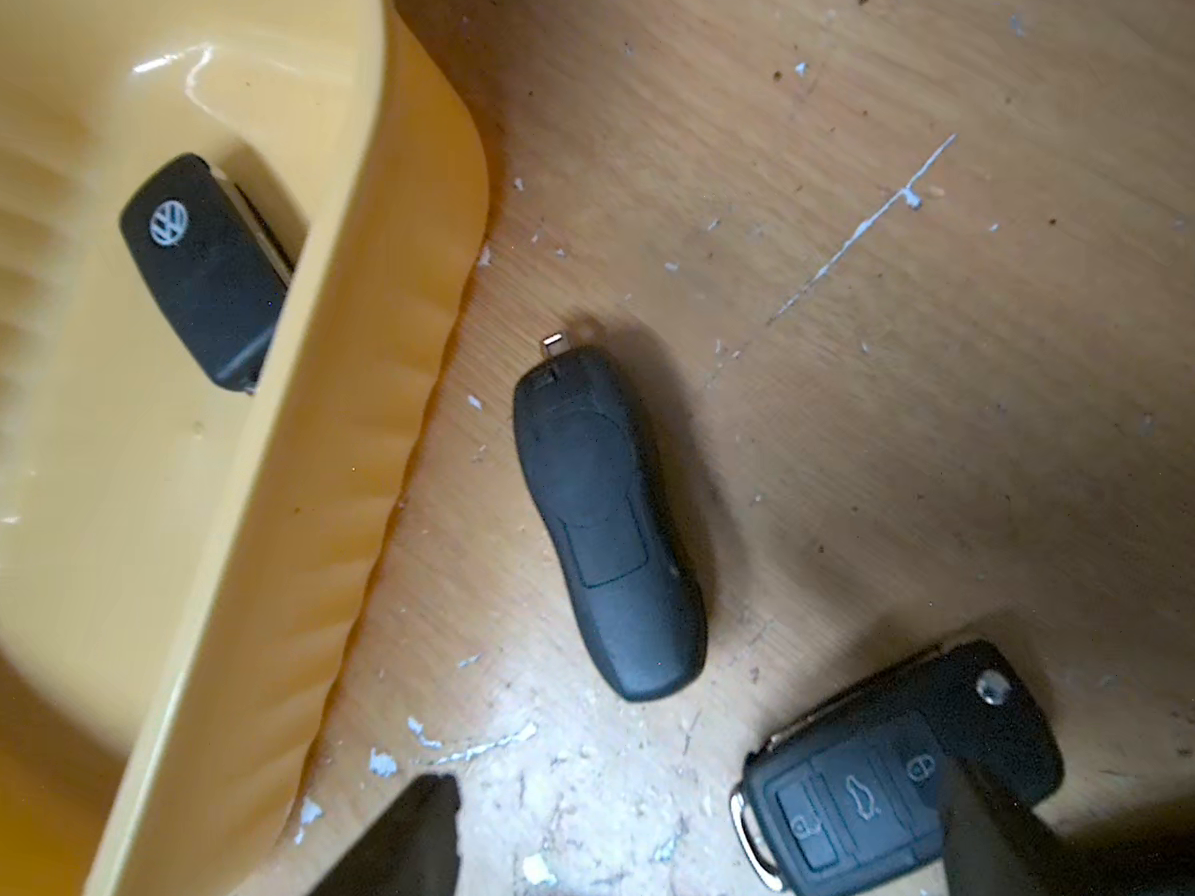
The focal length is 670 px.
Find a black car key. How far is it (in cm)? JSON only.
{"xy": [588, 464], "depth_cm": 15.5}
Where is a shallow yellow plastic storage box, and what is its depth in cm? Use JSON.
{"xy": [42, 551], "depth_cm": 21.2}
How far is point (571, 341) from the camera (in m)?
0.180
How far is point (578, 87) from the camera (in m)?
0.187
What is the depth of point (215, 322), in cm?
18.5
